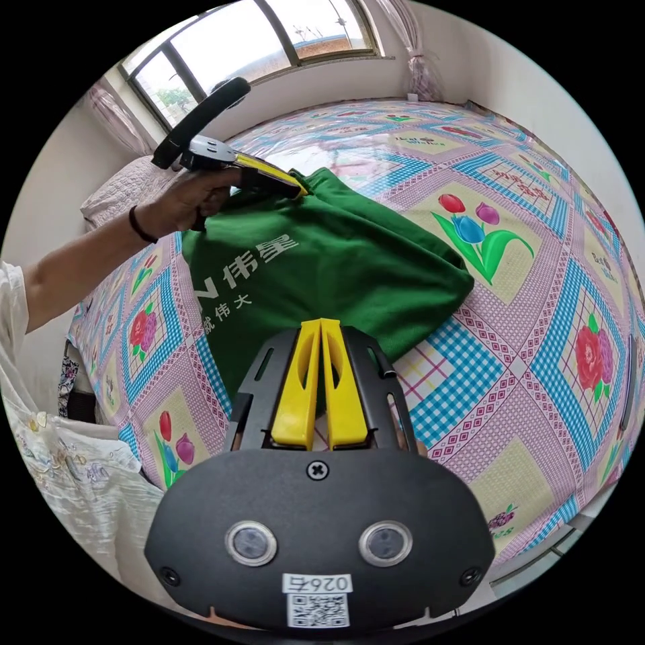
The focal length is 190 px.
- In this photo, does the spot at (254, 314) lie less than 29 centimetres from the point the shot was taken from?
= yep
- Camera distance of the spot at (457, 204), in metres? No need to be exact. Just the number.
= 0.22
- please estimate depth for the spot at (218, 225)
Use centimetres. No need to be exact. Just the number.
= 28
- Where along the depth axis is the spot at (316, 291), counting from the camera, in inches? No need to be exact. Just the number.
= 8
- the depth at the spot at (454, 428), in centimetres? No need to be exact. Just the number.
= 14
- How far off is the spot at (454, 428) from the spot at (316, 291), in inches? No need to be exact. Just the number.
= 8
